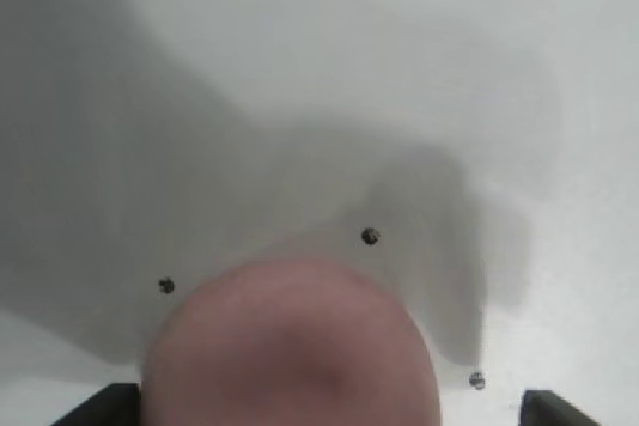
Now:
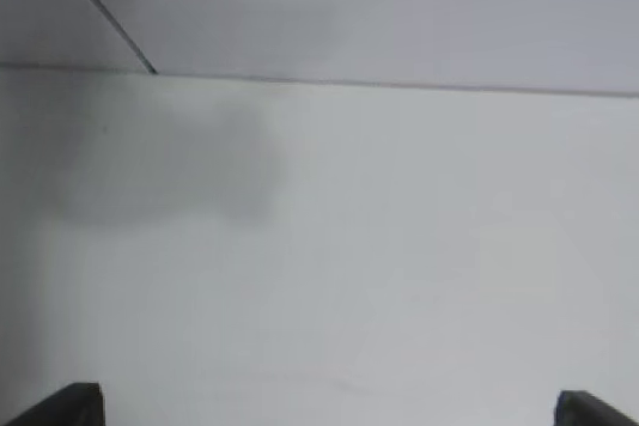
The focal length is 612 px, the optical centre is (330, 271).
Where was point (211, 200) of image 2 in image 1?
out of view
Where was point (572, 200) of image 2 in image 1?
out of view
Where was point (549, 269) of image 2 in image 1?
out of view
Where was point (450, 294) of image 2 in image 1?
out of view
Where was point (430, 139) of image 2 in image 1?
out of view
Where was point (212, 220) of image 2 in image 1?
out of view
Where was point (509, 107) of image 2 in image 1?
out of view
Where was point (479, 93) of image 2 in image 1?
out of view
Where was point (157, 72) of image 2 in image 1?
out of view
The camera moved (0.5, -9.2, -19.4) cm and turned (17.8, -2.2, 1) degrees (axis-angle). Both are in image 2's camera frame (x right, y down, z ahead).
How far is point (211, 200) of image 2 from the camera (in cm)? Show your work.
Match in image 1: out of view, so can't triangulate
Depth: about 33.8 cm
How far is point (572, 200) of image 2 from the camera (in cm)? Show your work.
Match in image 1: out of view, so can't triangulate
Depth: about 34.0 cm
